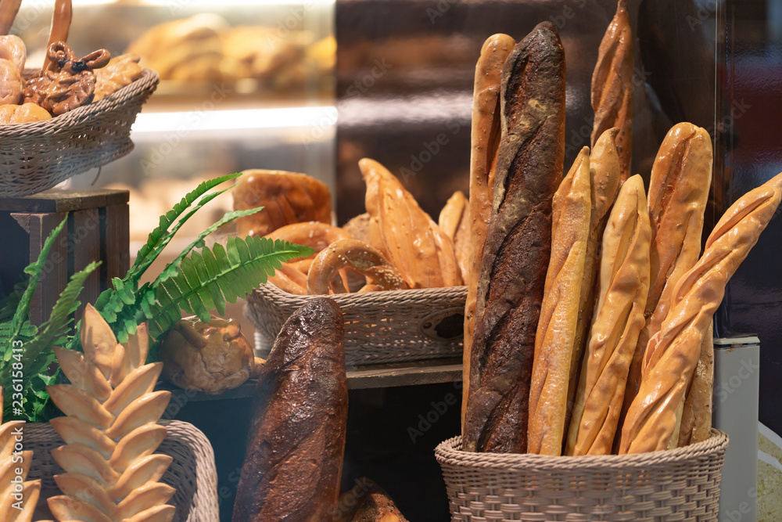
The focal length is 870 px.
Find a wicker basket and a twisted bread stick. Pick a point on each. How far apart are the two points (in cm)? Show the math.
Wicker basket: pixel (378, 322), depth ~ 112.1 cm
Twisted bread stick: pixel (483, 178), depth ~ 104.9 cm
Gap in the image plane ~ 22.0 cm
Depth gap = 112.1 - 104.9 = 7.2 cm
Straight-line distance = sqrt(gap in the image plane**2 + depth gap**2) = sqrt(22.0**2 + 7.2**2) = 23.1 cm
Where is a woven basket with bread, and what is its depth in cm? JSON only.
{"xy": [363, 264], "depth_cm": 116.0}
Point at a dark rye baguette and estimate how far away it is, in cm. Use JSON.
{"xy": [515, 244], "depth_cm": 96.2}
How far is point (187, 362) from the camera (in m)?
1.013
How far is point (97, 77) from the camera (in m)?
1.077
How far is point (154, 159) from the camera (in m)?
1.589
